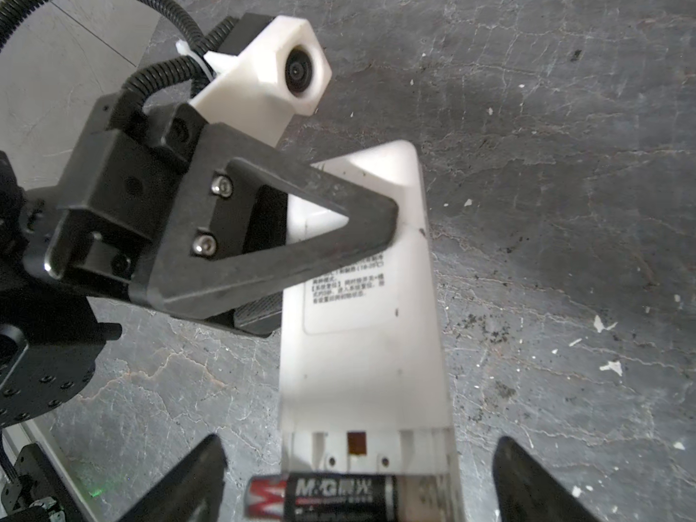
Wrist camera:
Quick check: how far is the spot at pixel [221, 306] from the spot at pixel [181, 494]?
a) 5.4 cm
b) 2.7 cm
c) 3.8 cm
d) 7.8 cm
a
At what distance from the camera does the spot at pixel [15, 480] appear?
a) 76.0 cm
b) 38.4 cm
b
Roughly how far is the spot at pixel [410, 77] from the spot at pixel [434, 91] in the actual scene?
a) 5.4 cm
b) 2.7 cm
b
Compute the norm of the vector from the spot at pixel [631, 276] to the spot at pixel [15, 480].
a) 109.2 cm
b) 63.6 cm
b
